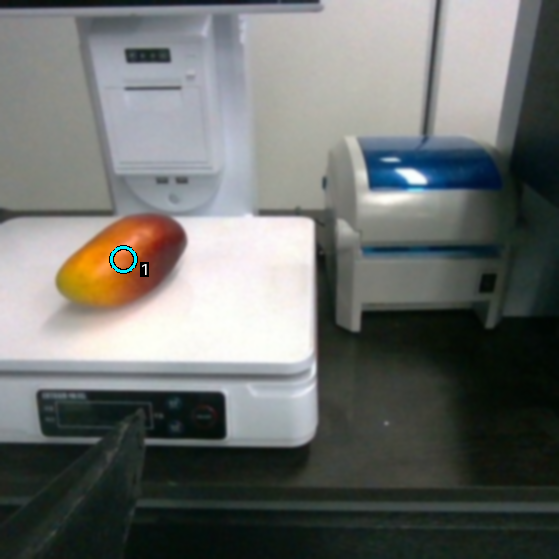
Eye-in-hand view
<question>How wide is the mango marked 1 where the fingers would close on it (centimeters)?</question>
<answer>5.8 centimetres</answer>
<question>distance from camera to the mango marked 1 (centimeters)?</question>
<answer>38.3 centimetres</answer>
